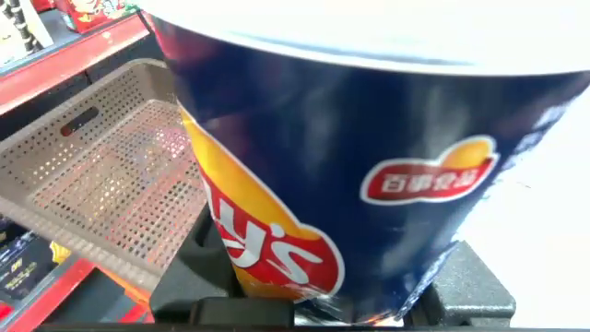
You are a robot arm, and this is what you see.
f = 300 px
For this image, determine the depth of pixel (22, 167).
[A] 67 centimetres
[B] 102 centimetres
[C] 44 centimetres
C

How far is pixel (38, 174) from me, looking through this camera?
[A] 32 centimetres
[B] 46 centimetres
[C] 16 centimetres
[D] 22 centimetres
B

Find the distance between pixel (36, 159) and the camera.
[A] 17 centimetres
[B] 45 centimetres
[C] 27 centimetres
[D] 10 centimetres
B

